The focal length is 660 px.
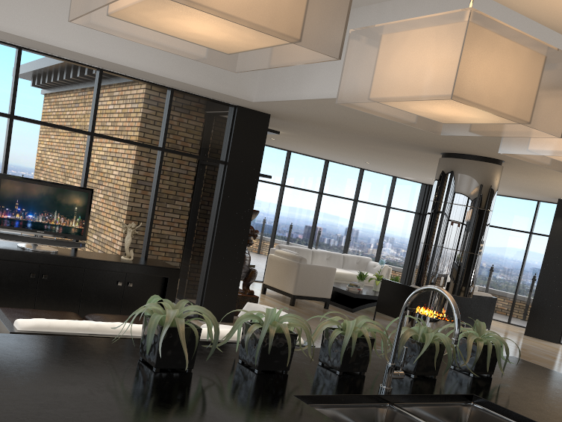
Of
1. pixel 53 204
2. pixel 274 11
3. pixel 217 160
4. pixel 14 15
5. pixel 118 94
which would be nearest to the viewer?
pixel 274 11

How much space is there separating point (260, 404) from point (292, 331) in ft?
1.63

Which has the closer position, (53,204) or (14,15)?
(14,15)

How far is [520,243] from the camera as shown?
14.6 metres

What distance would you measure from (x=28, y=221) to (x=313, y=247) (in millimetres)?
8292

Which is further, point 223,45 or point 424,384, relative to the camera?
point 424,384

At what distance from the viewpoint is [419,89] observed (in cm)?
208

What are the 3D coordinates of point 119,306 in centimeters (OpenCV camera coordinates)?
(-178, 104, 712)

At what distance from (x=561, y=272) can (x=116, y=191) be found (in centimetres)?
905

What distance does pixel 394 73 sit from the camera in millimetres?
2189

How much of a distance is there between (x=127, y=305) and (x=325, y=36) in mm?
5940

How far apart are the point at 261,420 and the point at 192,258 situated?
6.66 meters

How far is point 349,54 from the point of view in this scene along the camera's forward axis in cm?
240

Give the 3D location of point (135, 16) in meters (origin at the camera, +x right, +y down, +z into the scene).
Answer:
(-0.38, -0.51, 1.82)

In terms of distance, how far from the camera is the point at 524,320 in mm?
14341

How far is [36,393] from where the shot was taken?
1643mm

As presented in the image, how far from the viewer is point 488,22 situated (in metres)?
2.01

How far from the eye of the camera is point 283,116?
28.1 ft

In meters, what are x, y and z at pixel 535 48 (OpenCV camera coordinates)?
(0.78, -0.49, 2.14)

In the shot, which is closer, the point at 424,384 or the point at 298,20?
the point at 298,20

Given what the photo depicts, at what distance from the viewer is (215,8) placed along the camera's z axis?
1.54 m

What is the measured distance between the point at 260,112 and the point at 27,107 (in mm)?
2801

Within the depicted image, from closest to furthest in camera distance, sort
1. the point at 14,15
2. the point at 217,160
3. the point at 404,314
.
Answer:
the point at 404,314 → the point at 14,15 → the point at 217,160
